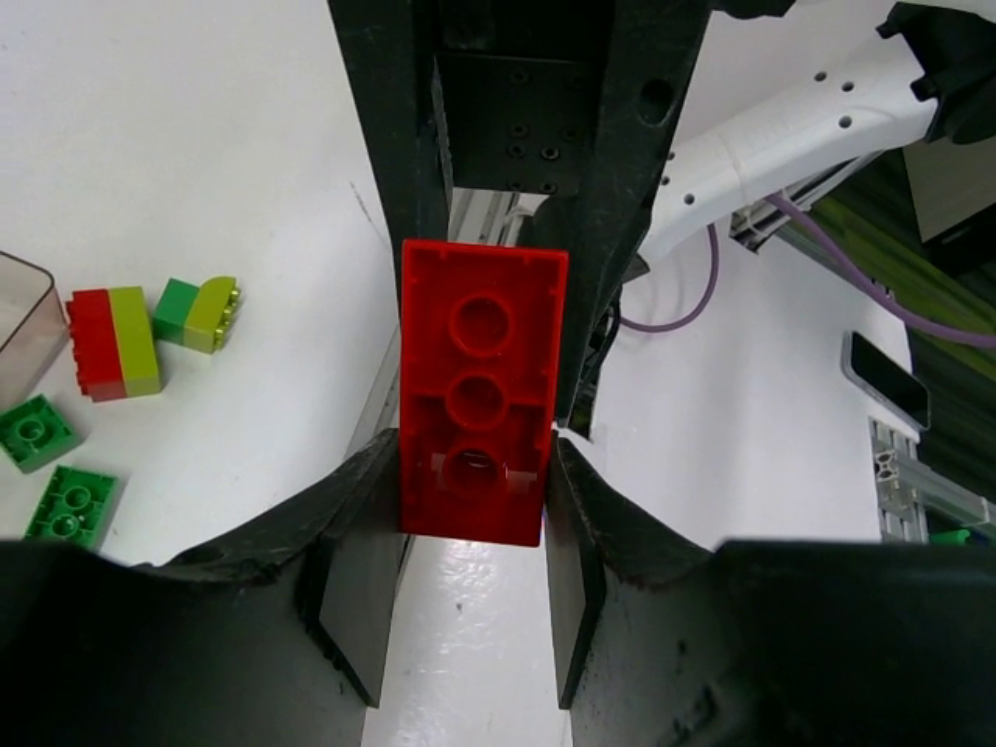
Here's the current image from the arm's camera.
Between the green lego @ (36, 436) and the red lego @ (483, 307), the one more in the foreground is the red lego.
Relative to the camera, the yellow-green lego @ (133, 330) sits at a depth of 38 centimeters.
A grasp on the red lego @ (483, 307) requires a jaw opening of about 3 centimeters.
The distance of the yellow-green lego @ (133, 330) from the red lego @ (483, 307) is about 34 centimeters.
